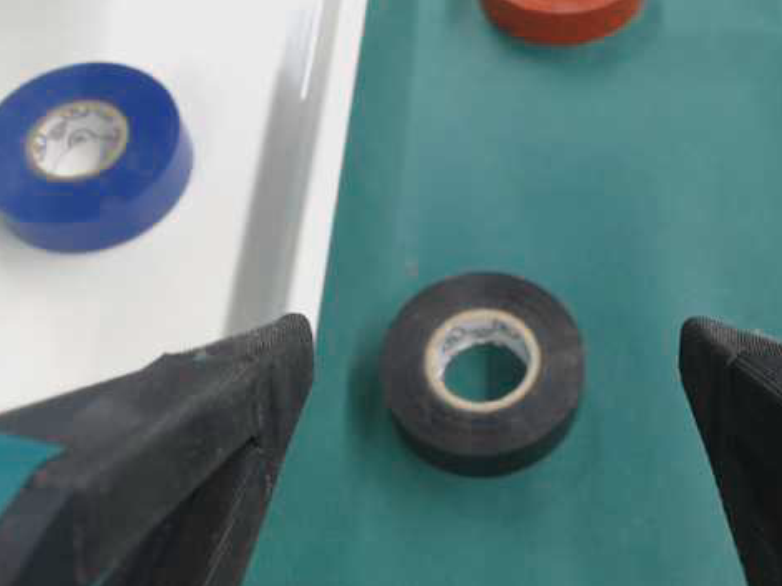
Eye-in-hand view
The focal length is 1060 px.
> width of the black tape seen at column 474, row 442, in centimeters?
6.4 centimeters.
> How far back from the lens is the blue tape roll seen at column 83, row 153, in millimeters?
404 millimeters.
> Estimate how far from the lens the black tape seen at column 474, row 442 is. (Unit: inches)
12.8 inches.
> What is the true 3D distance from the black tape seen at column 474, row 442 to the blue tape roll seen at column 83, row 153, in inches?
7.8 inches.
